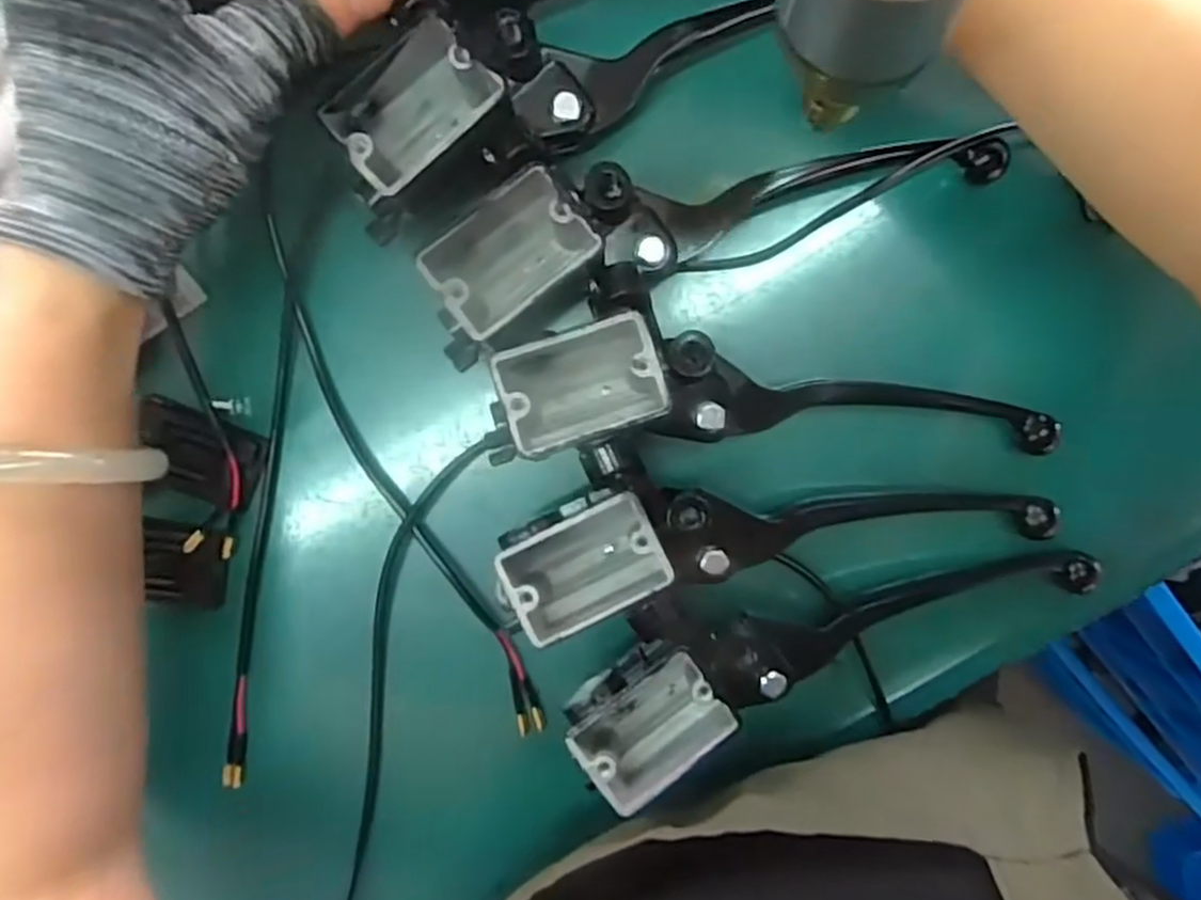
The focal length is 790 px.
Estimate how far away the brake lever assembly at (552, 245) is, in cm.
29.1
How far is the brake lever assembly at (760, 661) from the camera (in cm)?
30.1
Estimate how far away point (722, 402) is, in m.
0.258
